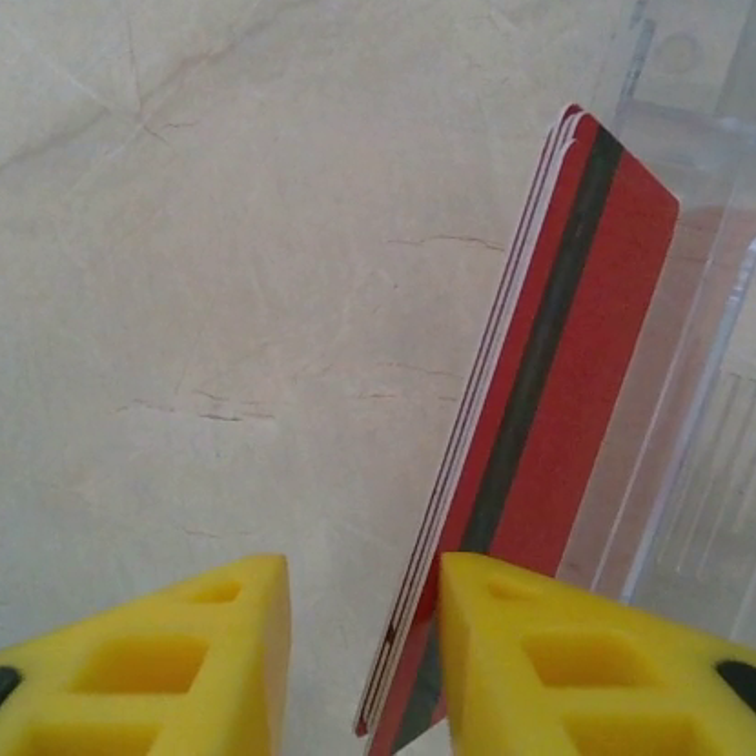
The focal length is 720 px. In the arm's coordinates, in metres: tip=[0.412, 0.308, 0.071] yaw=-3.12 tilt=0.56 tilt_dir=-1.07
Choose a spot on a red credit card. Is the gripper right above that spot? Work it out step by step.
Red credit card: pixel (596, 228)
Spot straight below the gripper: (436, 500)
Gap right in the picture ≈ 0.030 m
Gap up in the picture ≈ 0.047 m
Picture right, in the arm's axes = (cos(yaw), sin(yaw)) = (cos(-3.12), sin(-3.12)) = (-1.000, -0.022)
Picture up, in the arm's axes = (-sin(yaw), cos(yaw)) = (0.022, -1.000)
Move = gap right × picture right + gap up × picture up = 0.030 × (-1.000, -0.022) + 0.047 × (0.022, -1.000) = (-0.029, -0.048) m
Target = tip + move = (0.412, 0.308) + (-0.029, -0.048) = (0.383, 0.260) m
Length of the move = √((-0.029)² + (-0.048)²) = 0.056 m
Lined up (within 0.02 m)? 0.056 ≥ 0.02, so no
